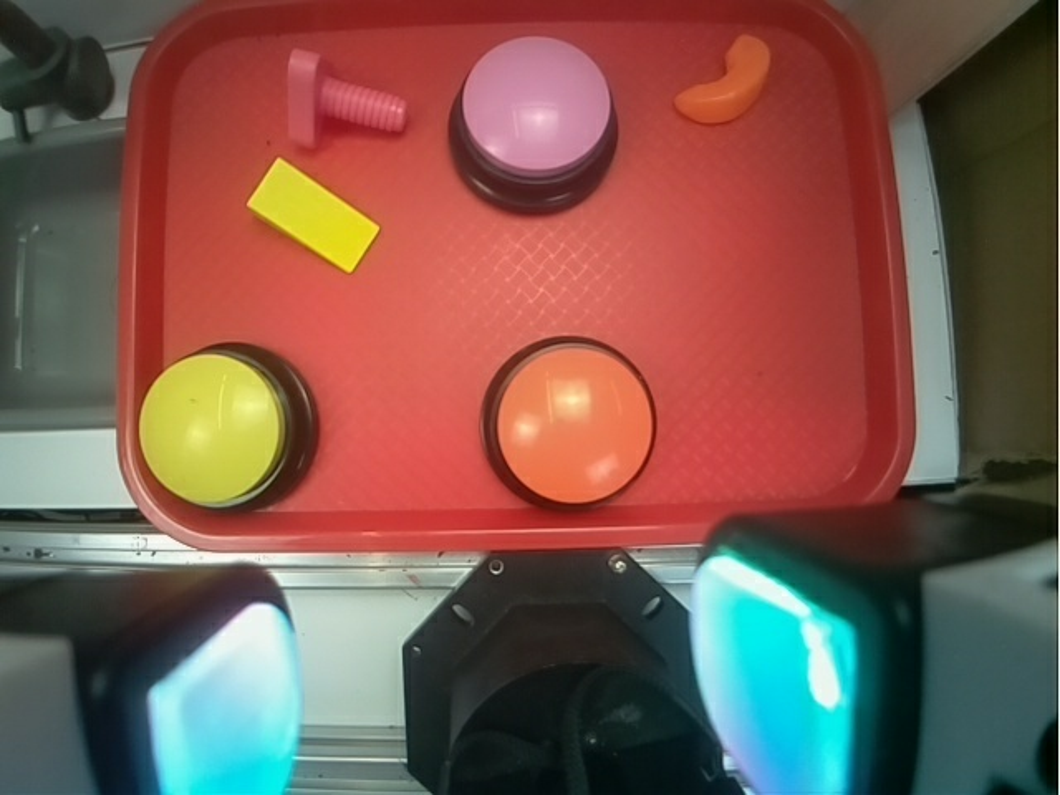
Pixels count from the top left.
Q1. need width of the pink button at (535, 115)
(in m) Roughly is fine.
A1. To grasp the pink button at (535, 115), the gripper must open about 0.07 meters.

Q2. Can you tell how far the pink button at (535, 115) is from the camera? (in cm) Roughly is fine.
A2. The pink button at (535, 115) lies at roughly 25 centimeters from the camera.

